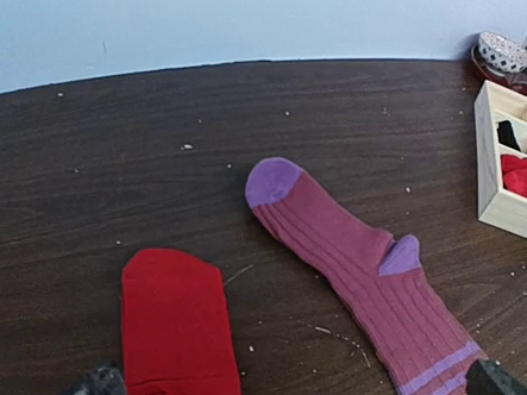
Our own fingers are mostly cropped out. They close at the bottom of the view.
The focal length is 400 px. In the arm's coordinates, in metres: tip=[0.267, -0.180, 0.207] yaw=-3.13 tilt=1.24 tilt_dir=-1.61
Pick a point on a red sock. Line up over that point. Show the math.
Red sock: at (180, 365)
Where the gripper would land: below the picture
Error right in the picture ≈ -0.057 m
Error up in the picture ≈ 0.066 m
Picture right, in the arm's axes = (cos(yaw), sin(yaw)) = (cos(-3.13), sin(-3.13)) = (-1.000, -0.012)
Picture up, in the arm's axes = (-sin(yaw), cos(yaw)) = (0.012, -1.000)
Move = error right × picture right + error up × picture up = -0.057 × (-1.000, -0.012) + 0.066 × (0.012, -1.000) = (0.058, -0.065) m
New position = tip + move = (0.267, -0.180) + (0.058, -0.065) = (0.325, -0.245) m
Length of the move = √(0.058² + (-0.065)²) = 0.087 m
Lined up before moving (within 0.02 m)? 0.087 ≥ 0.02, so no
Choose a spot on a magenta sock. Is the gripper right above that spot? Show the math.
Magenta sock: at (375, 273)
Where the gripper would land: below the picture
Error right in the picture ≈ 0.098 m
Error up in the picture ≈ 0.164 m
Picture right, in the arm's axes = (cos(yaw), sin(yaw)) = (cos(-3.13), sin(-3.13)) = (-1.000, -0.012)
Picture up, in the arm's axes = (-sin(yaw), cos(yaw)) = (0.012, -1.000)
Move = error right × picture right + error up × picture up = 0.098 × (-1.000, -0.012) + 0.164 × (0.012, -1.000) = (-0.096, -0.165) m
New position = tip + move = (0.267, -0.180) + (-0.096, -0.165) = (0.171, -0.345) m
Length of the move = √((-0.096)² + (-0.165)²) = 0.191 m
Lined up (within 0.02 m)? 0.191 ≥ 0.02, so no
